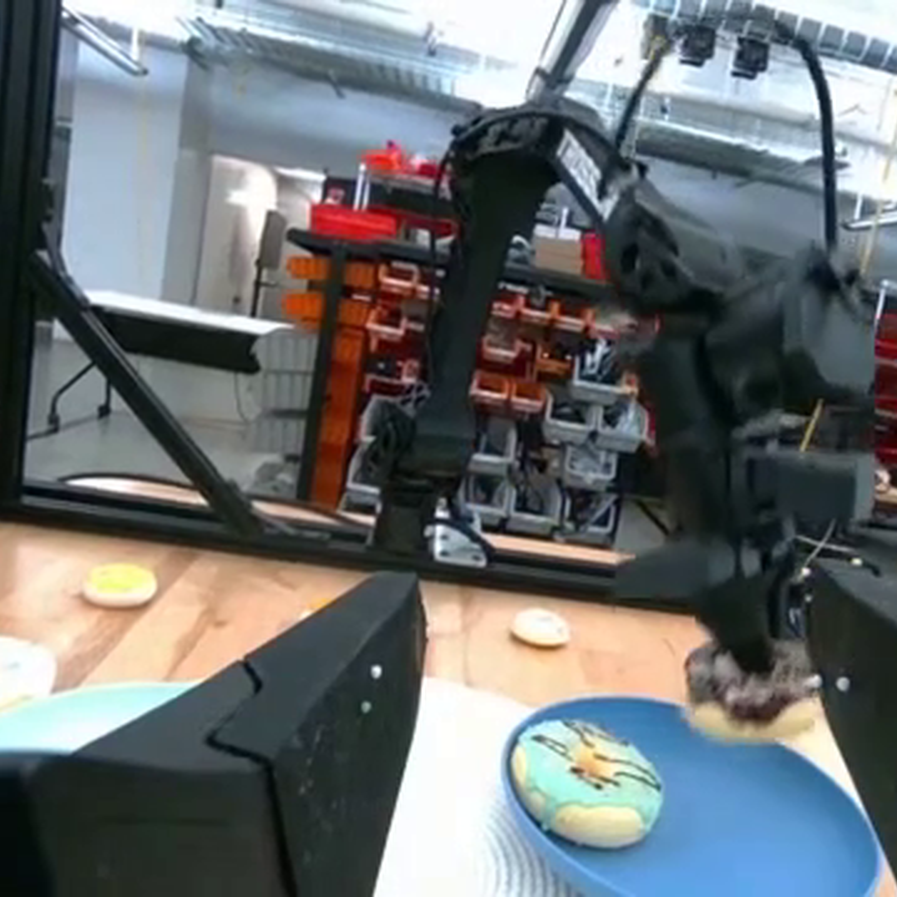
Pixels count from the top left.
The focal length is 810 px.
1. Horizontal and vertical move so the jaws point at the plate at (761, 833)? Reply in plain English.
Move 10.9 cm to the right and 28.6 cm down.
